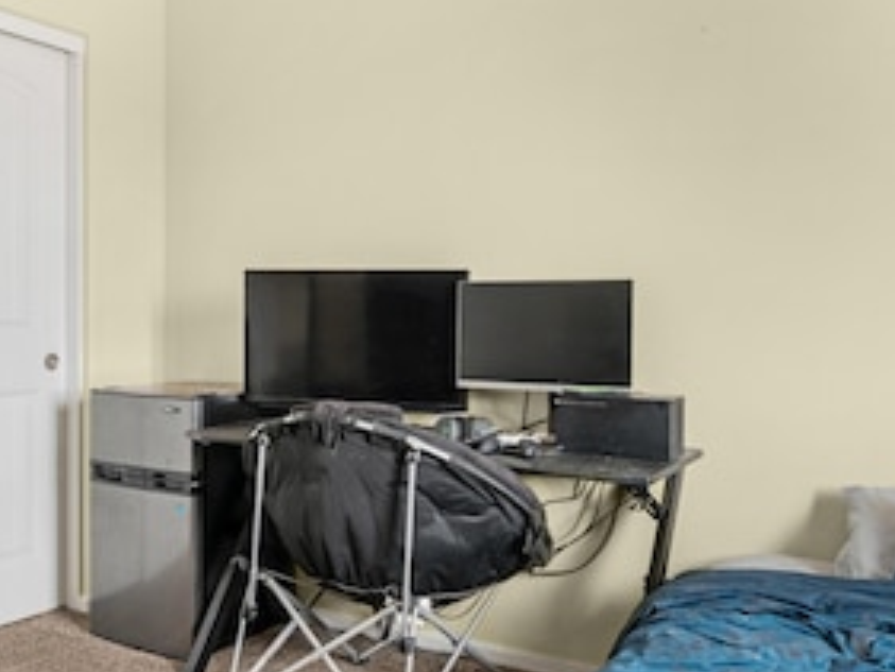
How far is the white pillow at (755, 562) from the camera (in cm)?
238.7
